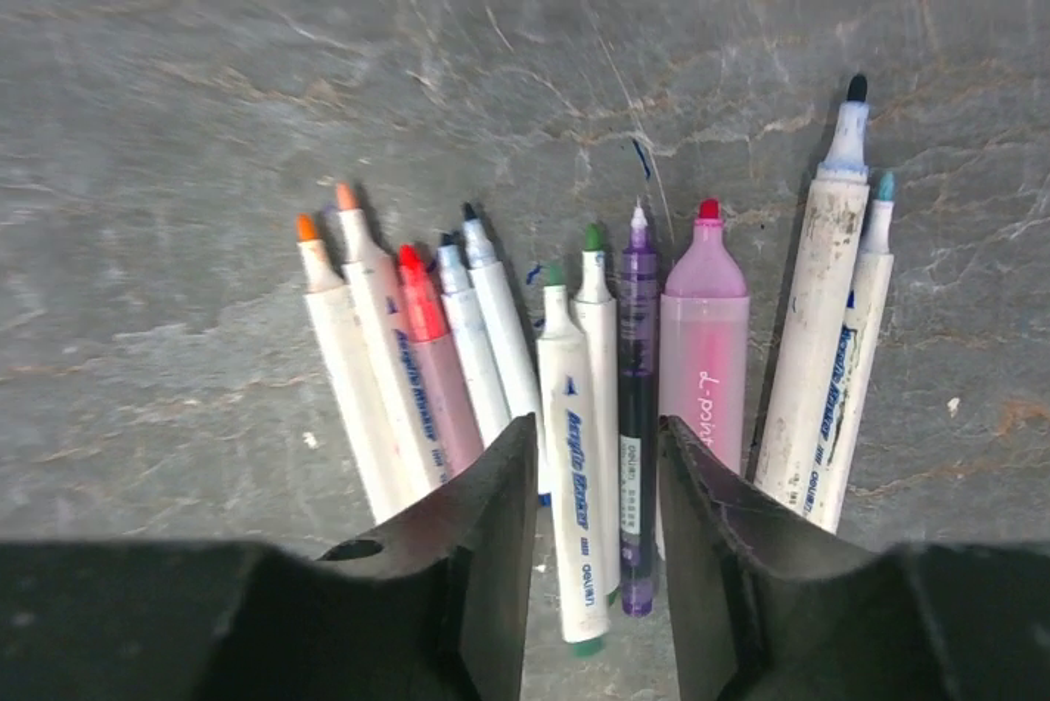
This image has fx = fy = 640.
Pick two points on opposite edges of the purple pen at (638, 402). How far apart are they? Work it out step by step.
Real size ≈ 12.2 cm
Opposite edges: (638, 204), (638, 616)
Apparent size = 616 - 204 = 412 px
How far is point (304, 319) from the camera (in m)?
0.180
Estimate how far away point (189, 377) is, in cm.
18.3
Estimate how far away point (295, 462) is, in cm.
19.0
